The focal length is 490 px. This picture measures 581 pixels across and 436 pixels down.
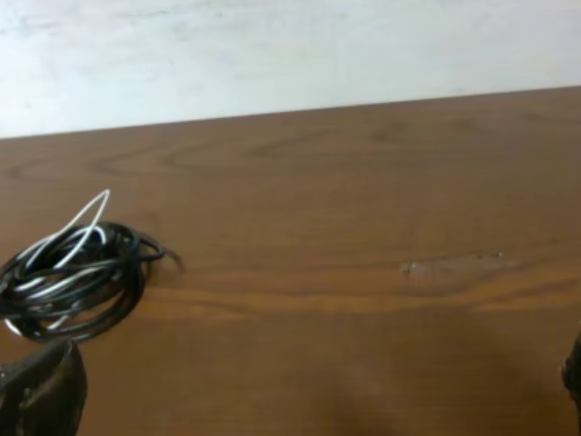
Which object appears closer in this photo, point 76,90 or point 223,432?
point 223,432

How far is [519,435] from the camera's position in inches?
9.58

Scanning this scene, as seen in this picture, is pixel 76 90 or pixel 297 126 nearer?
pixel 297 126

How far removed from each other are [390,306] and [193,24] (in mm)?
426

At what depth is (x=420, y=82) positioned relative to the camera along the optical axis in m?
0.583

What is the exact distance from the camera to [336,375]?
29.2cm

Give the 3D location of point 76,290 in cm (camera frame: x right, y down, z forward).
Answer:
(-15.7, 5.3, 36.7)

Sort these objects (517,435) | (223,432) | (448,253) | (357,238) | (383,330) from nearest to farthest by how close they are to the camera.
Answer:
(517,435)
(223,432)
(383,330)
(448,253)
(357,238)

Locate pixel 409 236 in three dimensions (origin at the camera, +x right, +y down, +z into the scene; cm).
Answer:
(9.6, 1.5, 38.5)

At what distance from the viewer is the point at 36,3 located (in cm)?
58.8

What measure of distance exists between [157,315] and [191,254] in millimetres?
68

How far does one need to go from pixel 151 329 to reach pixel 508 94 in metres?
0.481

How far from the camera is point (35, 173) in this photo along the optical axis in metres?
0.590

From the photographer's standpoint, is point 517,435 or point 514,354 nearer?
point 517,435

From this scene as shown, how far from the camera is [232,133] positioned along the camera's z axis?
59.7 cm

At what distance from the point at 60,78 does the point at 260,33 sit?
276 mm

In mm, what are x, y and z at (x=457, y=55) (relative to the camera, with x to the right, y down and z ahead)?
(198, -192, 558)

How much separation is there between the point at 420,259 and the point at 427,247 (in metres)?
0.014

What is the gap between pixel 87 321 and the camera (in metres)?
0.360

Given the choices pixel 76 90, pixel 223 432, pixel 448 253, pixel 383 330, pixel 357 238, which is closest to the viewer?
pixel 223 432

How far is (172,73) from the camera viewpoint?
61.6 centimetres

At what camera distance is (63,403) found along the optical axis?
0.298 feet

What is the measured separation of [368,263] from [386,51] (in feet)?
1.023
